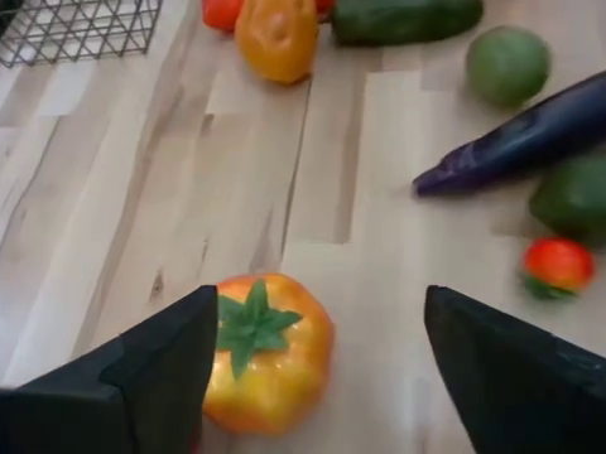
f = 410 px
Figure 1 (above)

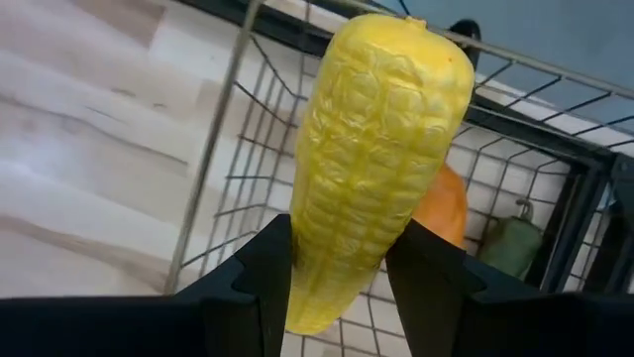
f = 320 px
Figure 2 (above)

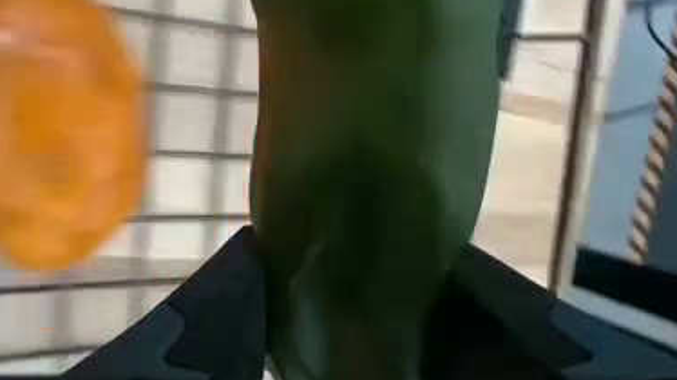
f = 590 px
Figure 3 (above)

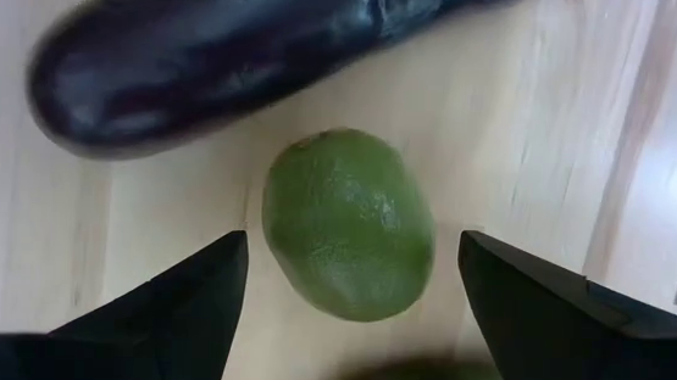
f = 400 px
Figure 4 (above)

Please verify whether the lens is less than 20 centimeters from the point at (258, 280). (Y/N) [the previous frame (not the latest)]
Y

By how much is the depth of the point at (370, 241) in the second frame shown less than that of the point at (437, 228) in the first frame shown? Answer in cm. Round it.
18 centimeters

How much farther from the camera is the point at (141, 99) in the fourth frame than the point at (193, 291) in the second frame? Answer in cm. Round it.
3 centimeters

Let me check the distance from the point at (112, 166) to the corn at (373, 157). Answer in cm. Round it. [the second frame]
Approximately 29 centimeters

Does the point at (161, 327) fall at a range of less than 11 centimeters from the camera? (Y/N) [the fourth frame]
Y

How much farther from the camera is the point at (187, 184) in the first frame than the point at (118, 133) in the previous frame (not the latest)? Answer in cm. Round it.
15 centimeters

